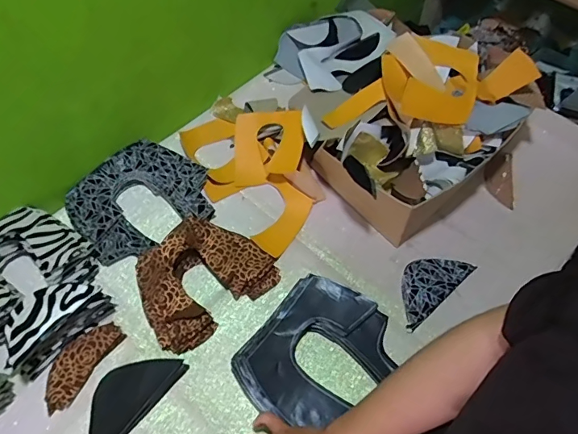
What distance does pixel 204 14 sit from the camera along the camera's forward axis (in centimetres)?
71.7

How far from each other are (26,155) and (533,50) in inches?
42.03

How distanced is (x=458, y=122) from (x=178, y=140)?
444 mm

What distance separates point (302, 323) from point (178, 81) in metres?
0.444

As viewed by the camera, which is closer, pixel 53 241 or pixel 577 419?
pixel 577 419

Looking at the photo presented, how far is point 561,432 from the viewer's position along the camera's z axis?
0.736 ft

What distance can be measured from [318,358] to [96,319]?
0.979 ft

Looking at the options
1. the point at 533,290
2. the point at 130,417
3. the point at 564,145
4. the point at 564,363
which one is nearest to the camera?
the point at 564,363

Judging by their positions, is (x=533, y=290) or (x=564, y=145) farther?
(x=564, y=145)

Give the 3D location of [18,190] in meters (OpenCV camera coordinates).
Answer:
(-0.377, -0.036, 0.642)

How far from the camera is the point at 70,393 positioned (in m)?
0.561

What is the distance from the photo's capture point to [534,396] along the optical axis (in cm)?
24.6

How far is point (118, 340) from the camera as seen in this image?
59.2 centimetres

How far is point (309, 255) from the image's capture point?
2.220 feet

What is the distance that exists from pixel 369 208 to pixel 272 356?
245 mm

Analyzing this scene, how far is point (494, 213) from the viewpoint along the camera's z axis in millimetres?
723

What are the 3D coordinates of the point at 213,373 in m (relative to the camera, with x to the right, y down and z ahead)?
(-0.096, 0.199, 0.582)

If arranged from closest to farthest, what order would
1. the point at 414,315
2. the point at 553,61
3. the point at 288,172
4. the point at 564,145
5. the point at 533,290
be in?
1. the point at 533,290
2. the point at 414,315
3. the point at 288,172
4. the point at 564,145
5. the point at 553,61

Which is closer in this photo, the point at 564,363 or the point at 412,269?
the point at 564,363

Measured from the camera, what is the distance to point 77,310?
1.869 feet

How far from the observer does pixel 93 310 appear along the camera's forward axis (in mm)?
589

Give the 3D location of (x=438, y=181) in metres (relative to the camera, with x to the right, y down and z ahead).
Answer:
(0.220, -0.051, 0.667)

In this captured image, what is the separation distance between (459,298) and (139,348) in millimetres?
441
